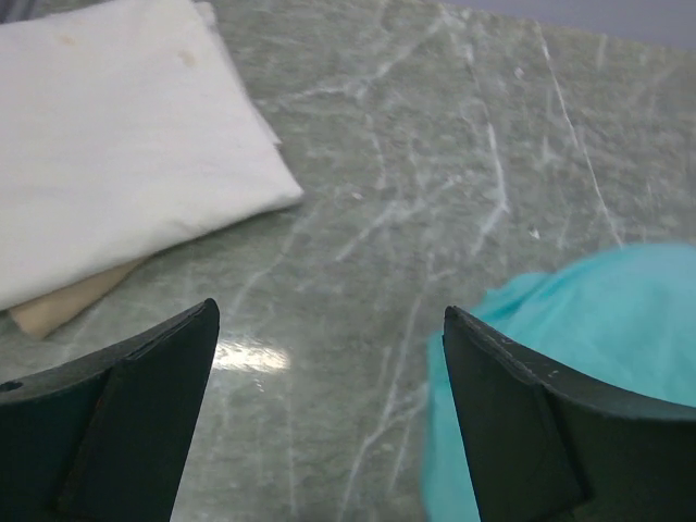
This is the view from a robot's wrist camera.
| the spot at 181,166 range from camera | 32.0 cm |
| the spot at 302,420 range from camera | 32.1 cm |
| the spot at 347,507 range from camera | 30.6 cm |
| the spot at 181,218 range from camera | 30.7 cm |
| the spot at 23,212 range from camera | 28.8 cm |
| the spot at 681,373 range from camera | 32.5 cm |
